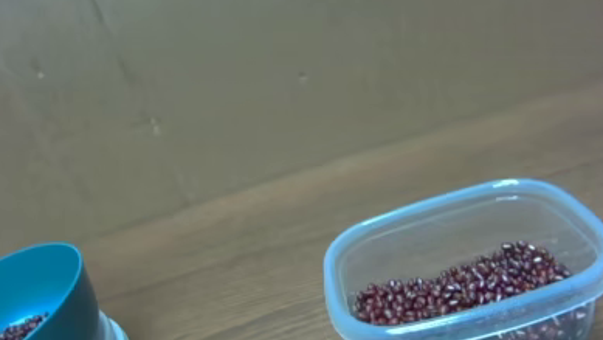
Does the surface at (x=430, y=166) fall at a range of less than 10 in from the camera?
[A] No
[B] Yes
A
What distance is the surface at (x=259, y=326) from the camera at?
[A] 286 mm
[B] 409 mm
B
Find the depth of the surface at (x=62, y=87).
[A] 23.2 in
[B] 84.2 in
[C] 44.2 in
A
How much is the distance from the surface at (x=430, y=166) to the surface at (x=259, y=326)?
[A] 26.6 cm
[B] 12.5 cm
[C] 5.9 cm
A
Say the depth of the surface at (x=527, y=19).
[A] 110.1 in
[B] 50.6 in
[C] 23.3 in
C
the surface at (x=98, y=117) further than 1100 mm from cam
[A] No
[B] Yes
A
